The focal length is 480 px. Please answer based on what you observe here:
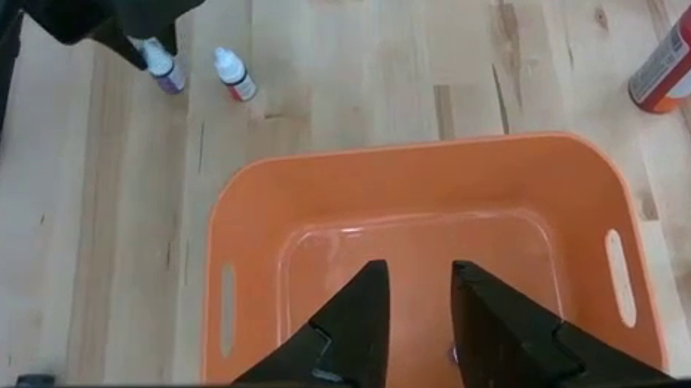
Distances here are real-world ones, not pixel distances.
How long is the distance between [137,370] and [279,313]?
94 mm

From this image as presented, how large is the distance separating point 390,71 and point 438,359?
199 millimetres

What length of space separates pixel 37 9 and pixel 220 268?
155 mm

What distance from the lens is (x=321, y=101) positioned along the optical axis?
0.348 m

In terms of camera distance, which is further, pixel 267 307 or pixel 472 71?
pixel 472 71

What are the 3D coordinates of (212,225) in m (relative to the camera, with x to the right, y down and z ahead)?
(-0.064, 0.016, 0.241)

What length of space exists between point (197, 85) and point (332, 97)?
101 millimetres

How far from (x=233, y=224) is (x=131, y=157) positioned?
139 mm

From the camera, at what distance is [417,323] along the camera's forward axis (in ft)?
0.939

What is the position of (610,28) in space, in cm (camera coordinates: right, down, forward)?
(19.2, -12.0, 33.8)

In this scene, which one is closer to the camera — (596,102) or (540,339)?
(540,339)

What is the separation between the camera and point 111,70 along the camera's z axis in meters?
0.380

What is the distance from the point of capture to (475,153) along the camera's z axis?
246mm

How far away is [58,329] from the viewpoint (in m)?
0.319

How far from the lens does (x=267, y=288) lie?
295 millimetres

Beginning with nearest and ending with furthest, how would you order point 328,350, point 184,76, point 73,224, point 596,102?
1. point 328,350
2. point 596,102
3. point 73,224
4. point 184,76

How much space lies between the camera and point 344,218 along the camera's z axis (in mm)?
306

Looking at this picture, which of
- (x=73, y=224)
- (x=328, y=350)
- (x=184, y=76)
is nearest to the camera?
(x=328, y=350)

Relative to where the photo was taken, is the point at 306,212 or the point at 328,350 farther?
the point at 306,212

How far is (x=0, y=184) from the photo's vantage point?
1.180 ft

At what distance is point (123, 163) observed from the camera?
0.352 m

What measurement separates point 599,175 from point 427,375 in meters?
0.146

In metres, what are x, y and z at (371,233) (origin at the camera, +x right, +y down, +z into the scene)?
(0.017, 0.025, 0.308)
